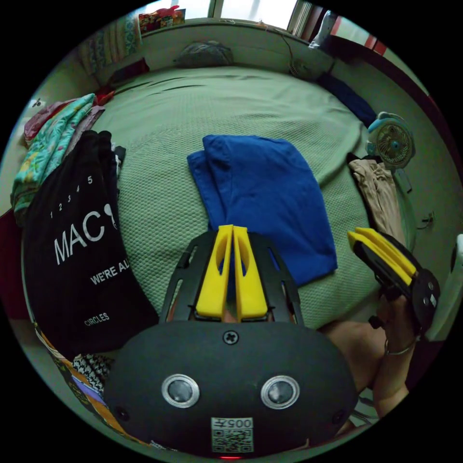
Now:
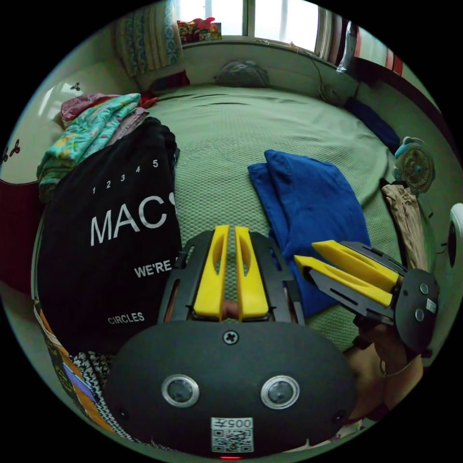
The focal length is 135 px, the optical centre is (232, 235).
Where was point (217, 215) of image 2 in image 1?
[157, 214]
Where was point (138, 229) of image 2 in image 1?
[85, 244]
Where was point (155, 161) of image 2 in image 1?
[89, 178]
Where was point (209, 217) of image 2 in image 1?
[150, 217]
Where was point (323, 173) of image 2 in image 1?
[271, 153]
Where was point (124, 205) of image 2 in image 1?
[72, 225]
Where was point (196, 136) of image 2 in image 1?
[143, 130]
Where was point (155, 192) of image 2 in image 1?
[93, 208]
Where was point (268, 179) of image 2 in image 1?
[206, 167]
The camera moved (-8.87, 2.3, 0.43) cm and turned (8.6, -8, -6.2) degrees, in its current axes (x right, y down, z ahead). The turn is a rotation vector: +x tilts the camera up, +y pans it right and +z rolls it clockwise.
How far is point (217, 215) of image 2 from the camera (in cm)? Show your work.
Match in image 1: (157, 214)
Lens distortion: too large to triangulate
Depth by eye: about 28.7 cm
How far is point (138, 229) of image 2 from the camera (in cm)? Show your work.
Match in image 1: (85, 244)
Lens distortion: too large to triangulate
Depth by eye: about 17.3 cm
